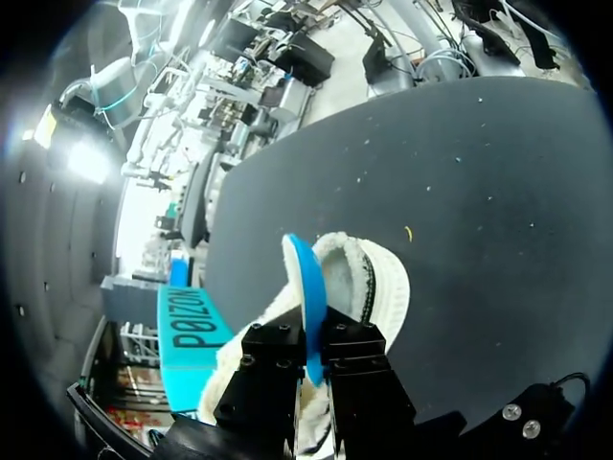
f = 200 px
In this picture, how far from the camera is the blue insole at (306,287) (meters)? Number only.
0.095

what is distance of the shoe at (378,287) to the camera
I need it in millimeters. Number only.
115

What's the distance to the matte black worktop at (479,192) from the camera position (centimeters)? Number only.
10.3

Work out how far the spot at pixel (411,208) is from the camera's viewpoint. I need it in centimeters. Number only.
14.4

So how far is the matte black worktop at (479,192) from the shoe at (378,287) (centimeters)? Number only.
9.8

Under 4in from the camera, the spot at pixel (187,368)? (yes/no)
no

